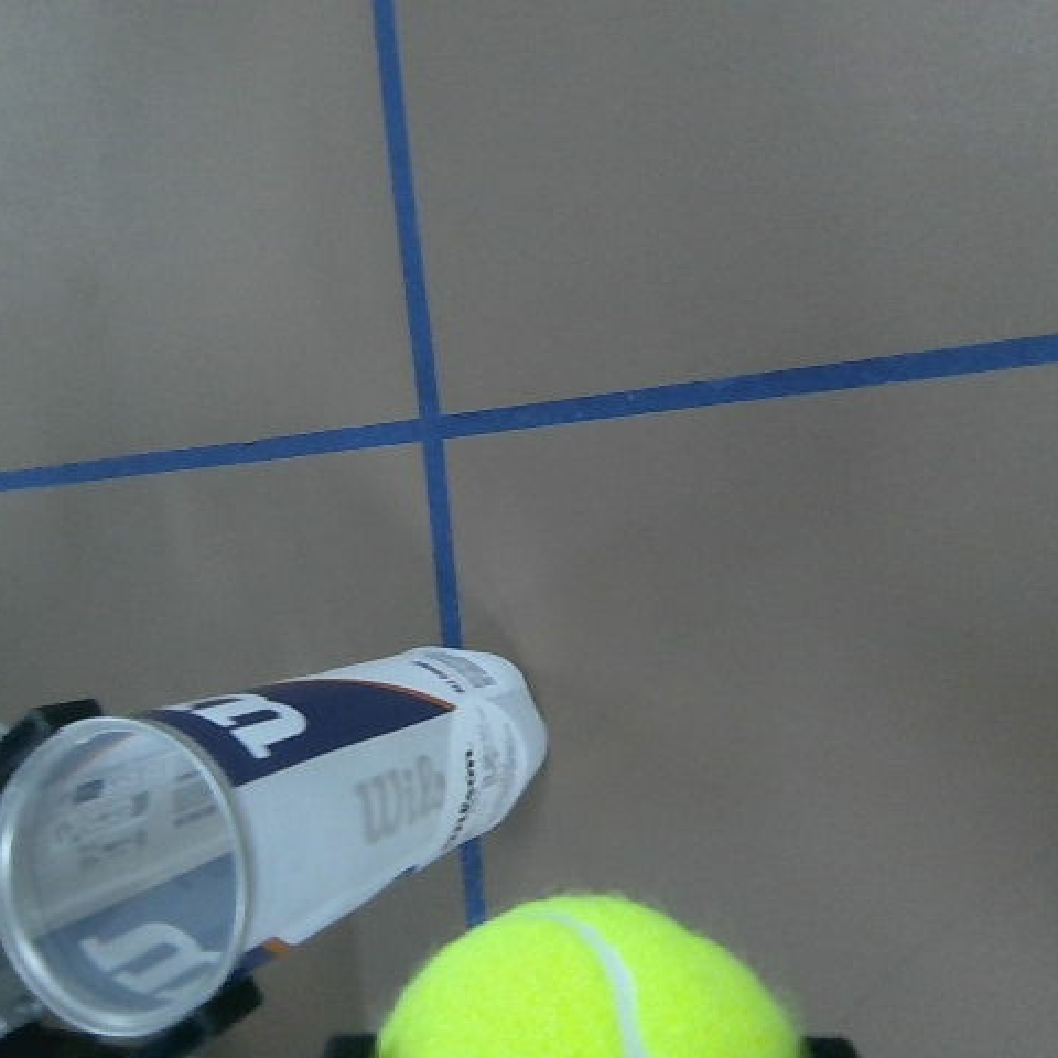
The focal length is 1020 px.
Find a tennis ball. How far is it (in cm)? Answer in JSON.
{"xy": [567, 975], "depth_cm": 13.9}
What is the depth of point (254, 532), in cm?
47.9
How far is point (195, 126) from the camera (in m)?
0.481
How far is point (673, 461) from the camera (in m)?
0.404
